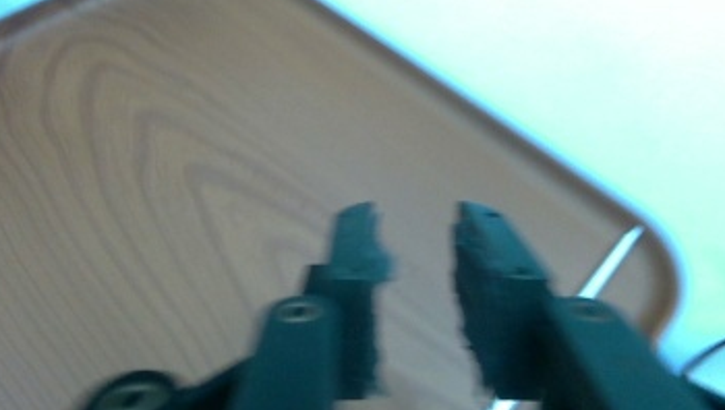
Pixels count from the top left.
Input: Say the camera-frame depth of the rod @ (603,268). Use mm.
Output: ~183 millimetres
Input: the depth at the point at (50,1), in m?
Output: ~0.298 metres
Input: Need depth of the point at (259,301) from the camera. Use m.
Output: ~0.188 metres
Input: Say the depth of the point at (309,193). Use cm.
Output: ~21.5 centimetres
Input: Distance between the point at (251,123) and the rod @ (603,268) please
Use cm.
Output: ~18.3 centimetres
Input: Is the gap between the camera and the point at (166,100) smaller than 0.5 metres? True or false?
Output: true
